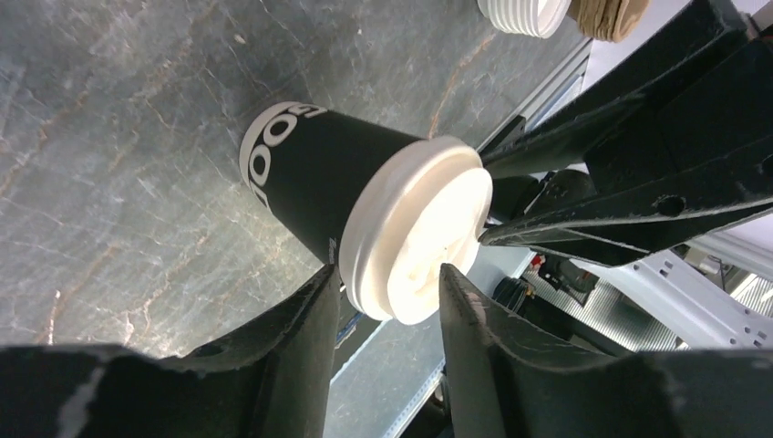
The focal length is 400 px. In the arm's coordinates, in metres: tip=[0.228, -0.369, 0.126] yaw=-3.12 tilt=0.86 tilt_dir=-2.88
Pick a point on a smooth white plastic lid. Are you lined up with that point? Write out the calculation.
Smooth white plastic lid: pixel (417, 218)
Where the gripper would land if lowered straight down: (377, 262)
Error right in the picture ≈ 0.013 m
Error up in the picture ≈ 0.017 m
Picture right, in the arm's axes = (cos(yaw), sin(yaw)) = (cos(-3.12), sin(-3.12)) = (-1.000, -0.022)
Picture up, in the arm's axes = (-sin(yaw), cos(yaw)) = (0.022, -1.000)
Move = error right × picture right + error up × picture up = 0.013 × (-1.000, -0.022) + 0.017 × (0.022, -1.000) = (-0.013, -0.017) m
Goal = tip + move = (0.228, -0.369) + (-0.013, -0.017) = (0.215, -0.386) m
Distance to move = √((-0.013)² + (-0.017)²) = 0.021 m
Lined up (within 0.02 m)? 0.021 ≥ 0.02, so no
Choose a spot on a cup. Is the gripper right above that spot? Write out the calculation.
Cup: pixel (376, 193)
Where the gripper would land if lowered straight down: (377, 262)
Error right in the picture ≈ 0.010 m
Error up in the picture ≈ 0.023 m
Picture right, in the arm's axes = (cos(yaw), sin(yaw)) = (cos(-3.12), sin(-3.12)) = (-1.000, -0.022)
Picture up, in the arm's axes = (-sin(yaw), cos(yaw)) = (0.022, -1.000)
Move = error right × picture right + error up × picture up = 0.010 × (-1.000, -0.022) + 0.023 × (0.022, -1.000) = (-0.009, -0.023) m
Goal = tip + move = (0.228, -0.369) + (-0.009, -0.023) = (0.219, -0.392) m
Distance to move = √((-0.009)² + (-0.023)²) = 0.025 m
Lined up (within 0.02 m)? 0.025 ≥ 0.02, so no
